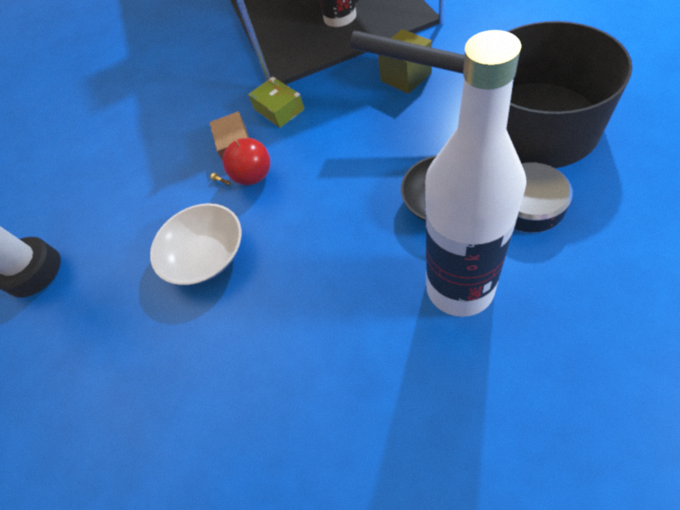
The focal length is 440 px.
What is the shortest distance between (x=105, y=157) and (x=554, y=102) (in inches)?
27.48

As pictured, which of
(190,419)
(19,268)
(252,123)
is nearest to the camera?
(190,419)

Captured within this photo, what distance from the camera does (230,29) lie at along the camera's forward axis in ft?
2.83

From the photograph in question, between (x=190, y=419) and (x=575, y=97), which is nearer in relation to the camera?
(x=190, y=419)

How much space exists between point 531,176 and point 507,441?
0.976ft

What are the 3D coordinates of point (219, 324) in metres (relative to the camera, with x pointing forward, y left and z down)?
(0.532, 0.145, 0.084)

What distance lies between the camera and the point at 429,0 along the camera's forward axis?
0.80 meters

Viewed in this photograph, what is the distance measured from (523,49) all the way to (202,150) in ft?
1.60

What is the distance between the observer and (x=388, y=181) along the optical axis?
60.0 centimetres

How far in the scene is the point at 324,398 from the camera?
0.47 m

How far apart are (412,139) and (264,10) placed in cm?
46.0

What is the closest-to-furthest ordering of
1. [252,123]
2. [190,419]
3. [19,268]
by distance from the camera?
[190,419] < [19,268] < [252,123]

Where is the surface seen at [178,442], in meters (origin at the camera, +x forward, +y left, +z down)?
(0.468, 0.172, 0.199)

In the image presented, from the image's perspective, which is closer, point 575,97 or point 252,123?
point 575,97

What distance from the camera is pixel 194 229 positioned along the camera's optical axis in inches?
23.79

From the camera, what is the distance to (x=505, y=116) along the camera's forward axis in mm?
280

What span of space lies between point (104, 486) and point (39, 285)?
0.29 m

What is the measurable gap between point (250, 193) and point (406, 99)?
11.02 inches

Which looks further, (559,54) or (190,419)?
(559,54)

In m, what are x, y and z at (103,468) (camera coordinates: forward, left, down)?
(0.467, 0.251, 0.226)

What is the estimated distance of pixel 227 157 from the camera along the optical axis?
0.60m

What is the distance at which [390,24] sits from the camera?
767 millimetres

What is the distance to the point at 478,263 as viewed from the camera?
384mm
